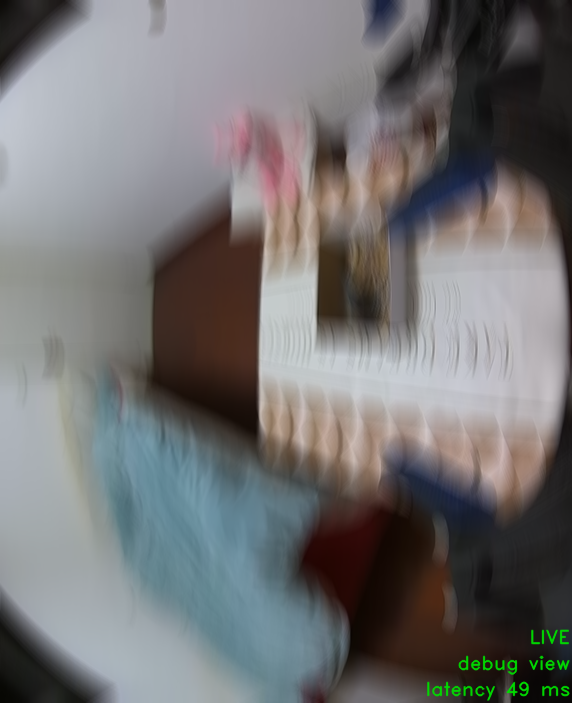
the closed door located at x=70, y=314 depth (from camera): 1.77 meters
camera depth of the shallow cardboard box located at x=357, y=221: 0.37 meters
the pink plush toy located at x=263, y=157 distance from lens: 0.84 meters
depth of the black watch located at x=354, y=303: 0.39 meters
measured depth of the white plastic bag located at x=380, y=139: 0.62 meters
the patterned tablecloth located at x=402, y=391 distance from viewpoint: 0.39 meters
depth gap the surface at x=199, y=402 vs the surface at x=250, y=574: 1.32 meters
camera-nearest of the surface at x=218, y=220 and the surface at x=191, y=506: the surface at x=191, y=506
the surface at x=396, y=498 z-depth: 0.81 meters
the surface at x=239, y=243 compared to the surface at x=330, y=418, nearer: the surface at x=330, y=418
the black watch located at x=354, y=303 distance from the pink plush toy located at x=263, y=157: 0.80 meters
